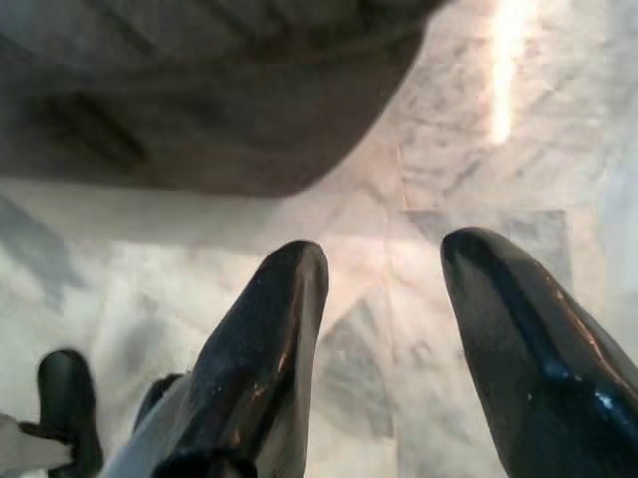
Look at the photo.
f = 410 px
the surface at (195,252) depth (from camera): 0.629 meters
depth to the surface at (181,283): 0.623 meters
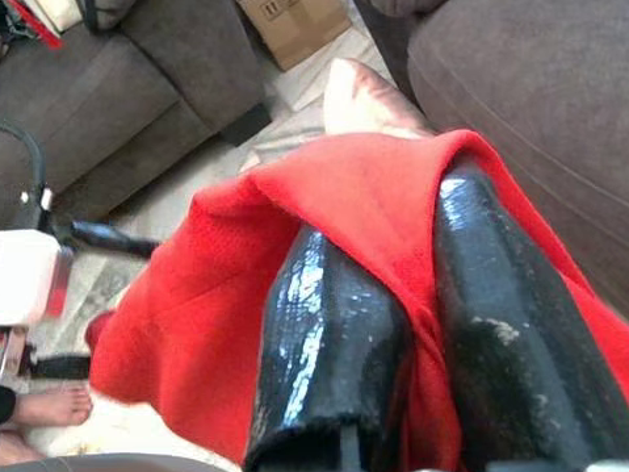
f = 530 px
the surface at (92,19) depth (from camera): 1.040 meters
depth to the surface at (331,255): 0.061 meters
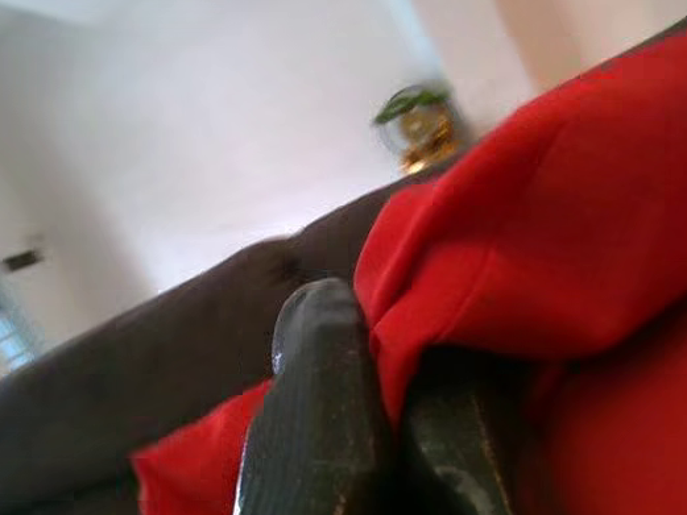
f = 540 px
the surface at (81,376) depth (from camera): 0.772 meters
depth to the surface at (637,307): 0.064 meters
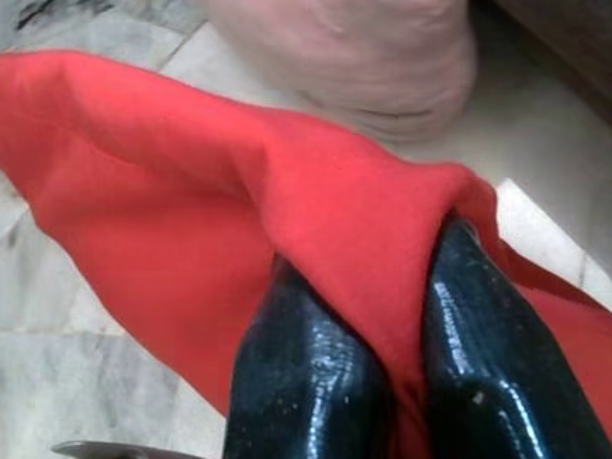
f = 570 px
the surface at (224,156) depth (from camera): 0.095 meters
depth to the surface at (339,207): 0.067 meters
